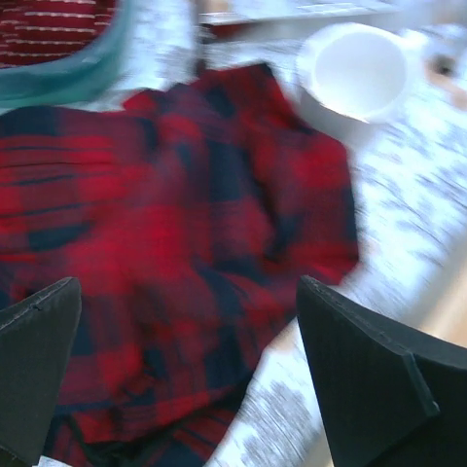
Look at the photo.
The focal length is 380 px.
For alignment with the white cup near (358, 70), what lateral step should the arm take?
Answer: Right: 5.1 inches.
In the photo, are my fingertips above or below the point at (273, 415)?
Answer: Above.
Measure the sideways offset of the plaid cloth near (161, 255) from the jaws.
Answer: Left: 0.8 inches.
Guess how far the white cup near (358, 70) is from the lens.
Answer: 11.5 inches.
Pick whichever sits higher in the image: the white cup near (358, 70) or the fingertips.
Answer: The white cup near (358, 70).
